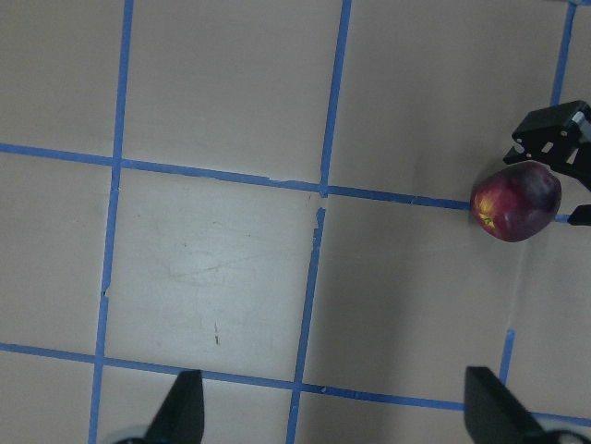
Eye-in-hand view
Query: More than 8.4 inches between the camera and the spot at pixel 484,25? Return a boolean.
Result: true
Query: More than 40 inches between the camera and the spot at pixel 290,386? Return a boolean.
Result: false
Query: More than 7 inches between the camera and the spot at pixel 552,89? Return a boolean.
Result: true
